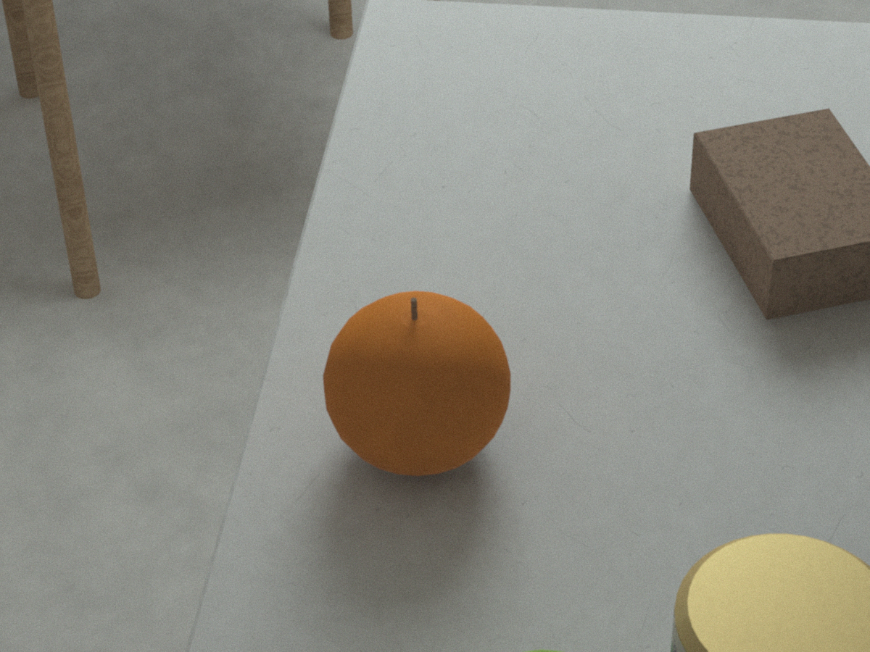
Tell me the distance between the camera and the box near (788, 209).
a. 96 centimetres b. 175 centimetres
a
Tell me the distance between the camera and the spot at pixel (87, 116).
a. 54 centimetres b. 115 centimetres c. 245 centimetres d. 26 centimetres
c
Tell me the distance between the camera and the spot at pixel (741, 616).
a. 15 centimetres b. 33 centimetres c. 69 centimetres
c
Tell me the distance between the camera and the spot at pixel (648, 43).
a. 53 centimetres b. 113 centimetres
b
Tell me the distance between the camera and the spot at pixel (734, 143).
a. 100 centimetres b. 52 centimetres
a
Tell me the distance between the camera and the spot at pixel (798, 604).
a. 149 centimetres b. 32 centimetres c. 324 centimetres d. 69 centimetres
d
